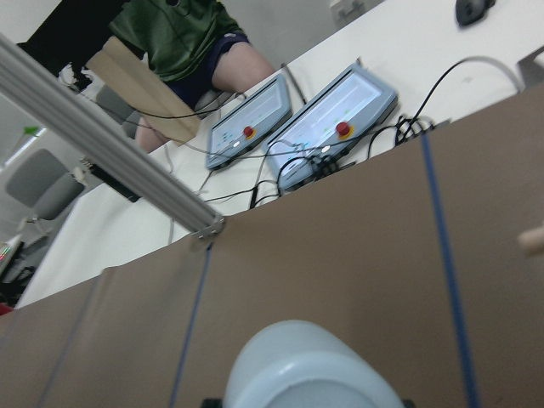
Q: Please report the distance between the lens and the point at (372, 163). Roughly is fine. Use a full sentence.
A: The distance between the camera and the point at (372, 163) comes out to 52 centimeters.
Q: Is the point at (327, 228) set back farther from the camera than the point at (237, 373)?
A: yes
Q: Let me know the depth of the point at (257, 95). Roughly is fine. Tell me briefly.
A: The point at (257, 95) sits 106 centimeters from the camera.
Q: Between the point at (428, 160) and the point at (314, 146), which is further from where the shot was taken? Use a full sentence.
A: Of the two, the point at (314, 146) and the point at (428, 160), the farther is the point at (314, 146).
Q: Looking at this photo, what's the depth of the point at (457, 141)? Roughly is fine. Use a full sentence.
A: The point at (457, 141) appears at a camera distance of 45 centimeters.
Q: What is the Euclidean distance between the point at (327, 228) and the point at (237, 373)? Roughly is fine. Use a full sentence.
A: The straight-line distance between the point at (327, 228) and the point at (237, 373) is 34 centimeters.
